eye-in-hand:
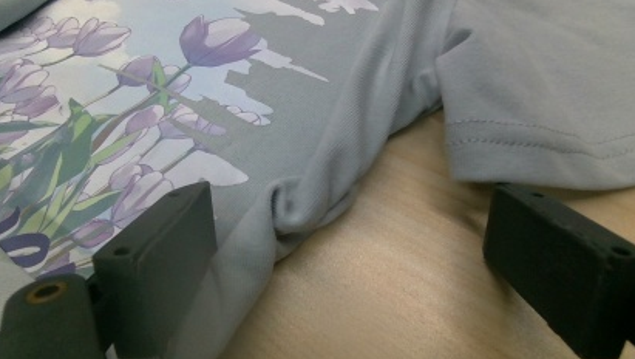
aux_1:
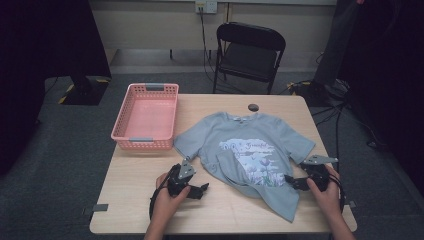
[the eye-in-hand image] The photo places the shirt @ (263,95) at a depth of five inches.
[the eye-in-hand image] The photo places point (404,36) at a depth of four inches.
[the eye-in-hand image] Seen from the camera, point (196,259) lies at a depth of three inches.
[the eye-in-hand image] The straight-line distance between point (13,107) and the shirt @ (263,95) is four inches.
